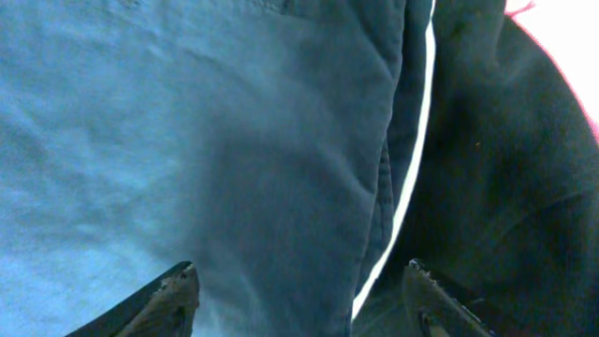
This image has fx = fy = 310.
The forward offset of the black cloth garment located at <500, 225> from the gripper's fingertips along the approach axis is 4 cm.
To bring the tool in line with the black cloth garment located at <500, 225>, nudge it right.
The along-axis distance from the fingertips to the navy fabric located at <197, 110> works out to 6 cm.
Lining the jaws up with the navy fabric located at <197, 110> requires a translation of 4 cm left and 4 cm up.
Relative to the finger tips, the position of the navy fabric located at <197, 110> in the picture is higher.
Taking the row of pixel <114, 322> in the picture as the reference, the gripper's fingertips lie above it.
